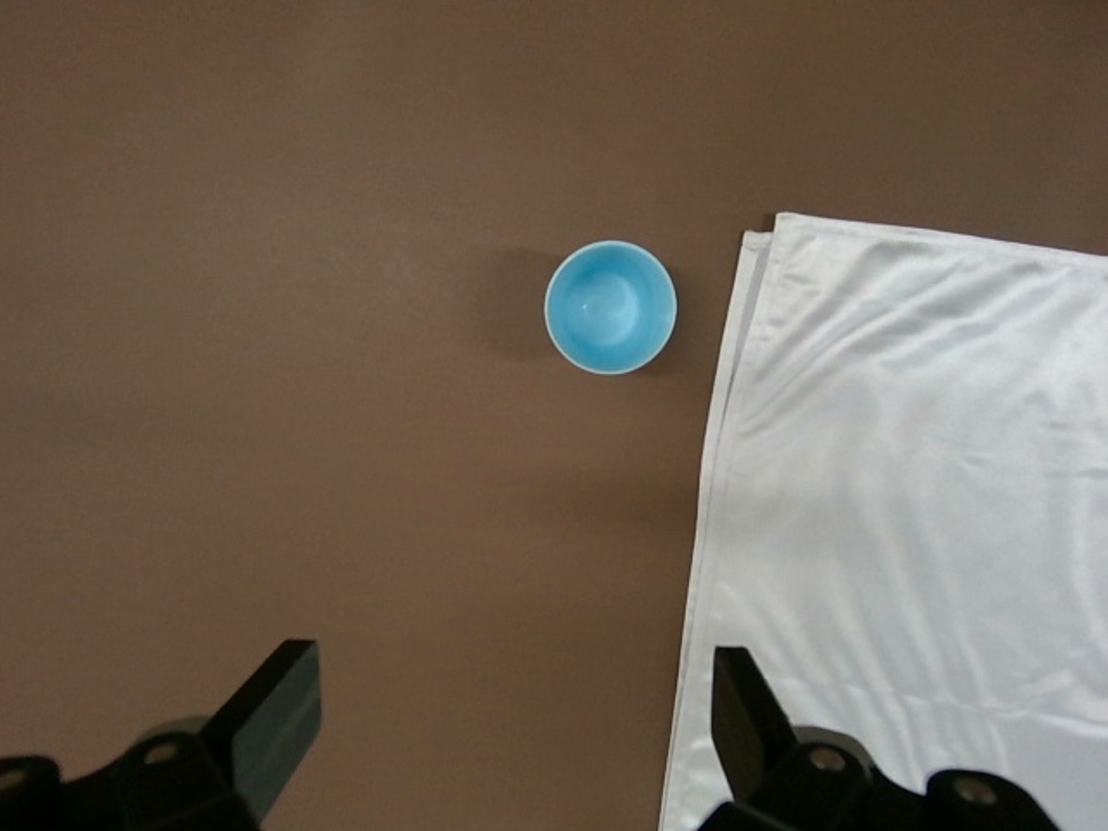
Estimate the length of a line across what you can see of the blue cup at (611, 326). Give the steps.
Physical size ≈ 8.2 cm
Endpoints: (611, 241), (611, 373)
Size in pixels = 373 − 241 = 132 px
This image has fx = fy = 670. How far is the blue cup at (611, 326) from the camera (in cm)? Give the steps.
Distance from the camera = focal length × physical size ÷ size in pixels = 670 × 8.2 ÷ 132 = 41.6 cm
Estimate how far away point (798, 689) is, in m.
0.517
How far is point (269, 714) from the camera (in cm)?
12.5
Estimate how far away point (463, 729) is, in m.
0.521
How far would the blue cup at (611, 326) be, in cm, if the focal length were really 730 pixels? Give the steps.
Distance from the camera = focal length × physical size ÷ size in pixels = 730 × 8.2 ÷ 132 = 45.3 cm
